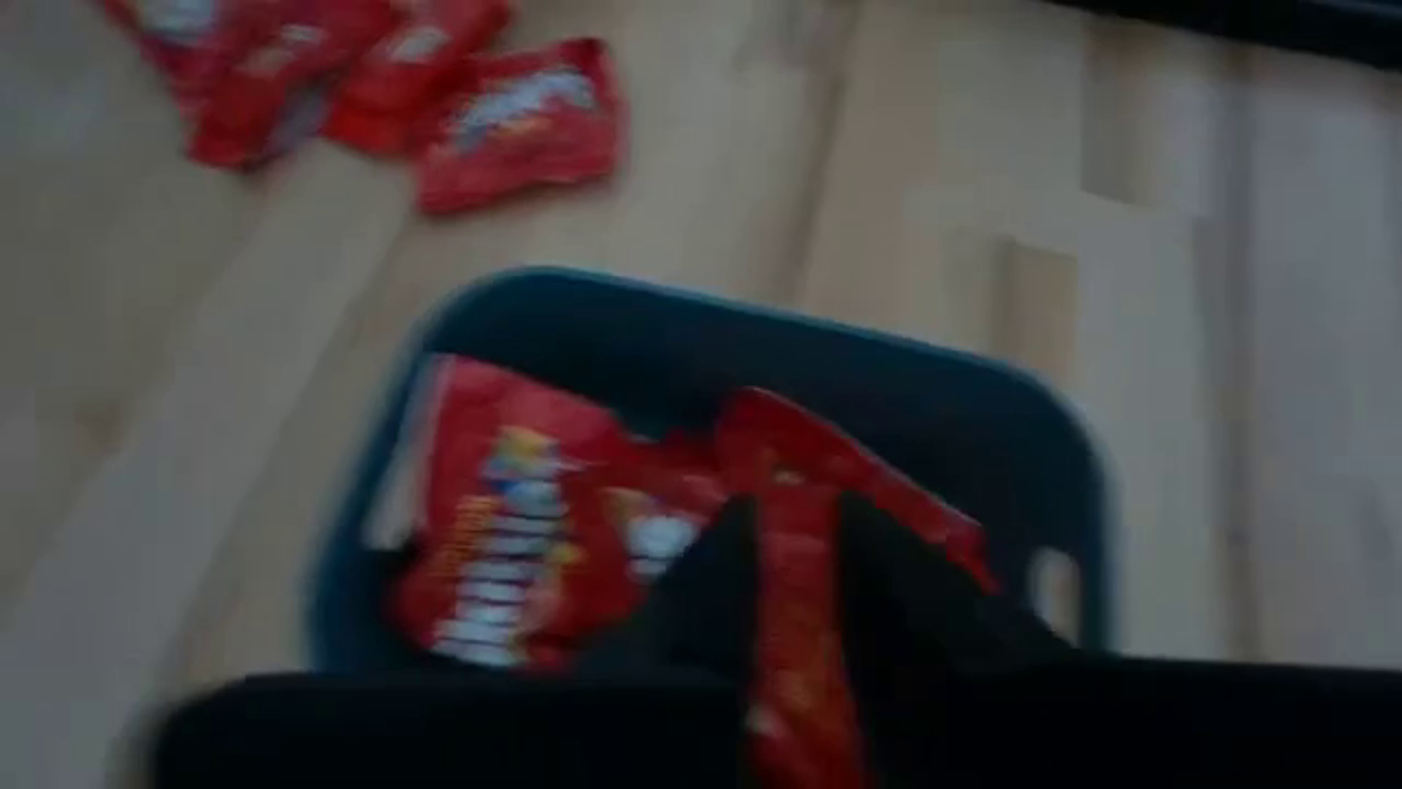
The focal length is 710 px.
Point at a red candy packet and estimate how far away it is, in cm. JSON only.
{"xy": [266, 108], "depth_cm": 24.5}
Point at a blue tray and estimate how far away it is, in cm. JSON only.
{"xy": [645, 347], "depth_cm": 18.0}
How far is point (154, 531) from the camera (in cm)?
19.6
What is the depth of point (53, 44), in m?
0.269
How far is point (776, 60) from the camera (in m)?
0.279
